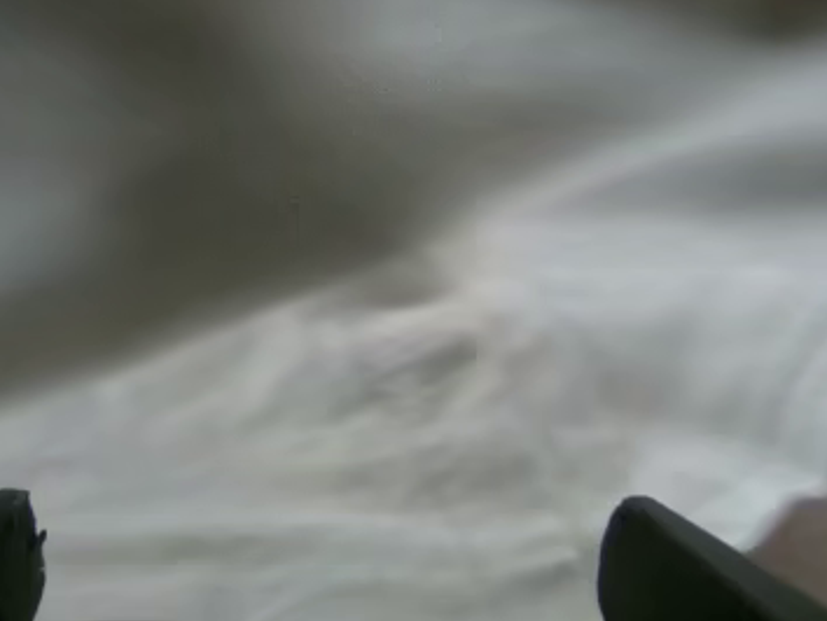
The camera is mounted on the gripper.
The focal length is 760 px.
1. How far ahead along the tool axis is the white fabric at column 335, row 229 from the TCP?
4.7 cm
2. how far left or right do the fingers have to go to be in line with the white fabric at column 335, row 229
Right 0.2 cm
